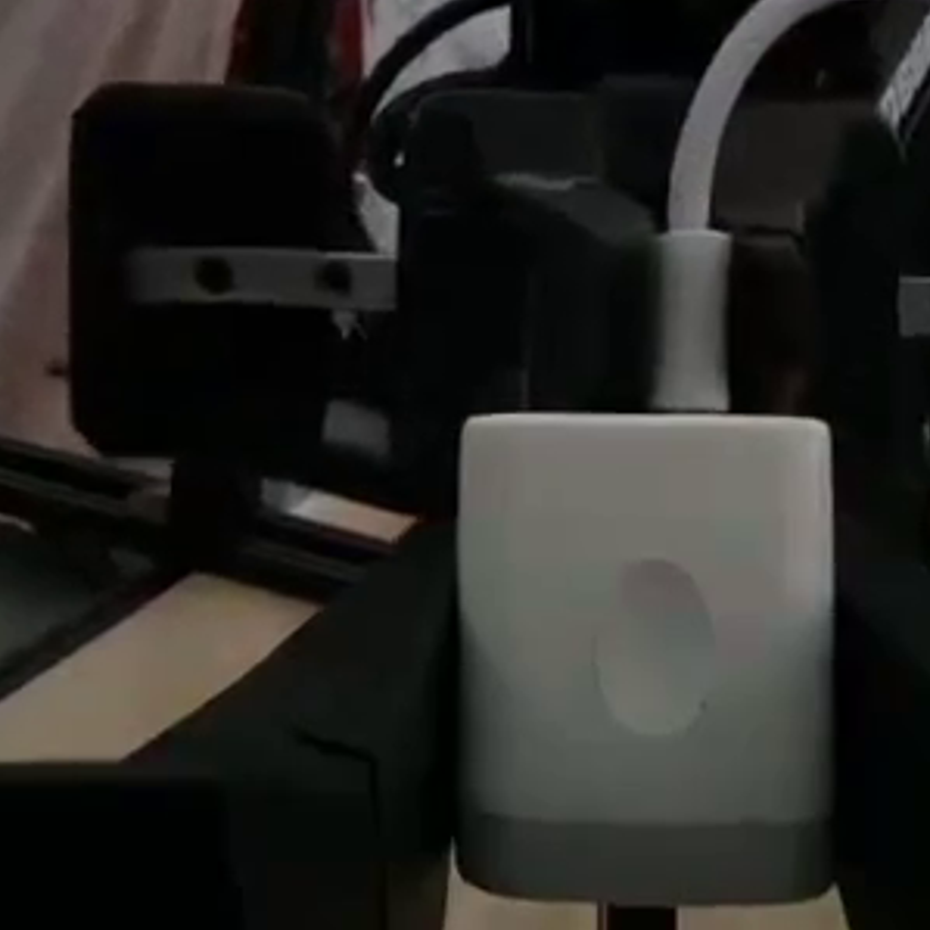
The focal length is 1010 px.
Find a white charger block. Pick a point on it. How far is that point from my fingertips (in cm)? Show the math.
Where the fingertips would meet: at (624, 551), depth ≈ 10.9 cm
White charger block: at (645, 517), depth ≈ 8.5 cm
Ahead = object depth - fingertip depth = 8.5 - 10.9 = -2.4 cm
Right of the fingertips ≈ -0.1 cm
Down from the fingertips ≈ -0.7 cm
Straight-line distance = √(ahead² + right² + down²) = √((-2.4)² + (-0.1)² + (-0.7)²) = 2.5 cm
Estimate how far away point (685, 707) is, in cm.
8.2
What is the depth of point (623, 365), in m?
0.102
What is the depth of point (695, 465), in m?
0.086
